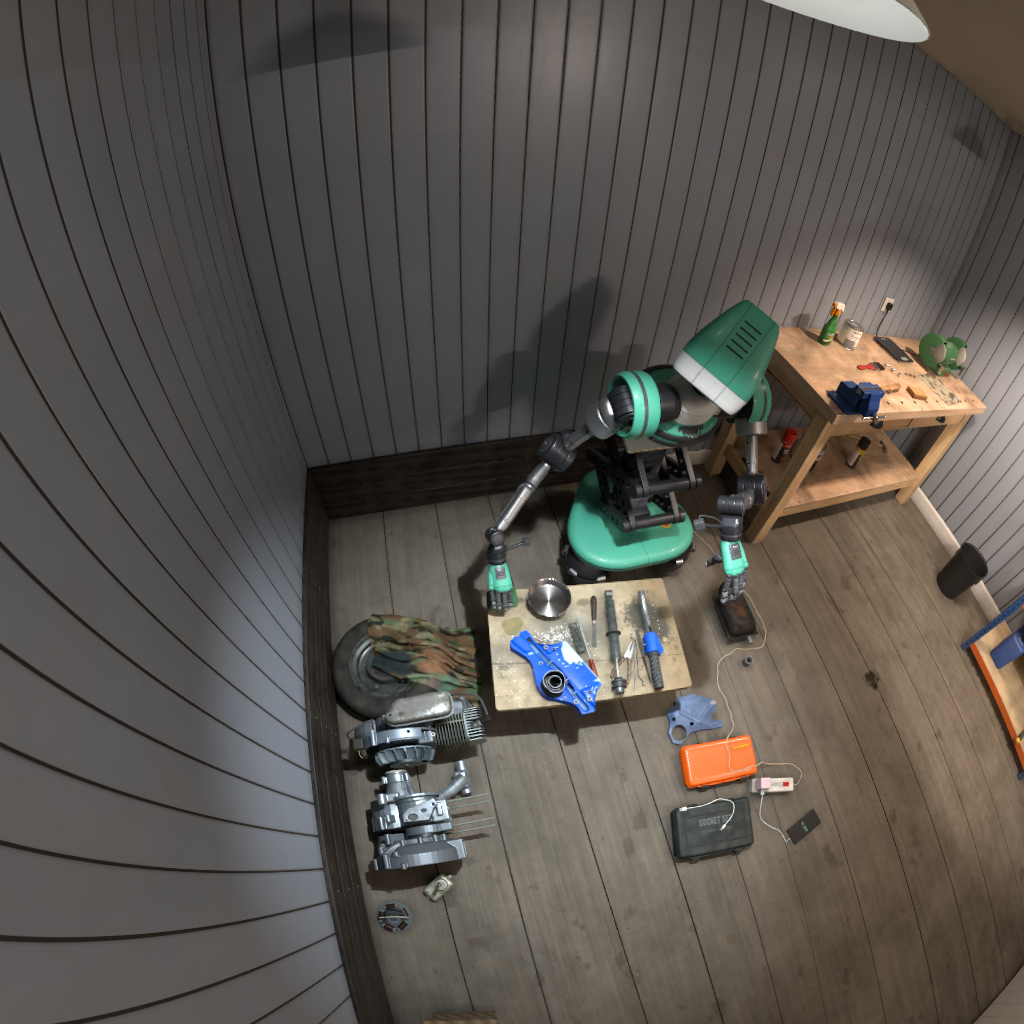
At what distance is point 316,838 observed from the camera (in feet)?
3.485

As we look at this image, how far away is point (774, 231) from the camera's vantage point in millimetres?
1516

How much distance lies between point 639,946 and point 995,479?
2953 millimetres

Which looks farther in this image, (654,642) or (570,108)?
(654,642)

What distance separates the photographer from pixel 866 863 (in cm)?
121.8

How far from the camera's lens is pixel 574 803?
147.1cm

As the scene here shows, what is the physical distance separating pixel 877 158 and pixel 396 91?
1888mm

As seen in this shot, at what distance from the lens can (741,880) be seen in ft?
4.122

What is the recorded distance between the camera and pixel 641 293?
166.7cm

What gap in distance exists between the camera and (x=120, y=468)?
581 millimetres

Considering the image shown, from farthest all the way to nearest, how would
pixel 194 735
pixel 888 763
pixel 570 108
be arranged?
pixel 888 763
pixel 570 108
pixel 194 735

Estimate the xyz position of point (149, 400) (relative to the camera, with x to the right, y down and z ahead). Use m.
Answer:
(-0.641, -0.197, 0.684)

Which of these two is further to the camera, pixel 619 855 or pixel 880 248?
pixel 880 248

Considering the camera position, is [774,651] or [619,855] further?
[774,651]

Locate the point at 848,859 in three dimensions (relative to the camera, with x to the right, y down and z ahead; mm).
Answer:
(1317, 1360, 1245)

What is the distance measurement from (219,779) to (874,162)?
287.8 cm

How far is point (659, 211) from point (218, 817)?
6.660ft

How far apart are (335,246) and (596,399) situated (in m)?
1.228

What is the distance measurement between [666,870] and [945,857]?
142.5 cm

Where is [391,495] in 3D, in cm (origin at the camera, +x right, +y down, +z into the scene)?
(-54.6, -7.5, 216.9)

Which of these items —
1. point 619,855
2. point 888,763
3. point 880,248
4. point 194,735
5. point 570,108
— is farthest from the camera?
point 880,248

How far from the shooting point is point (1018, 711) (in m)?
1.433

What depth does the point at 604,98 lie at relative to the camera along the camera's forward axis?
3.513 feet
